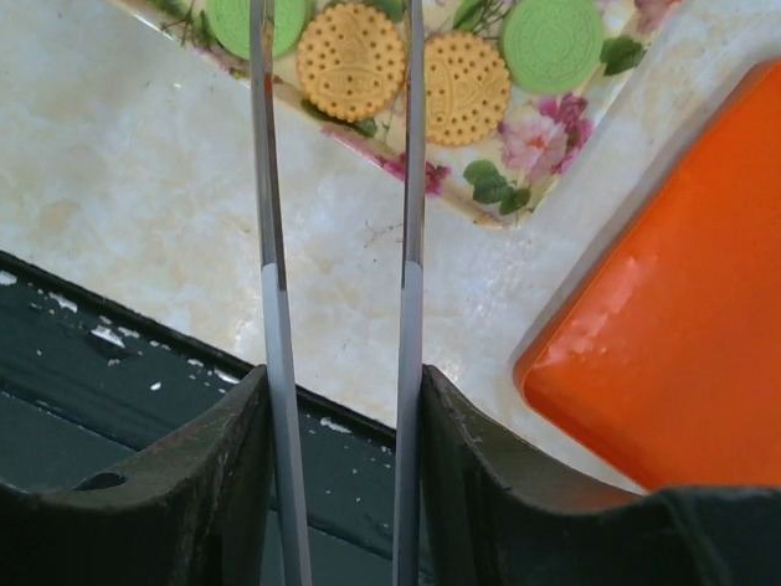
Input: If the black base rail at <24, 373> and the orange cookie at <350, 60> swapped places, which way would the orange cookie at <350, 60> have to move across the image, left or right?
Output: left
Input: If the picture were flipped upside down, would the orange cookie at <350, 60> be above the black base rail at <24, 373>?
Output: no
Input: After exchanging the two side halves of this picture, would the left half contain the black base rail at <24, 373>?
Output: no
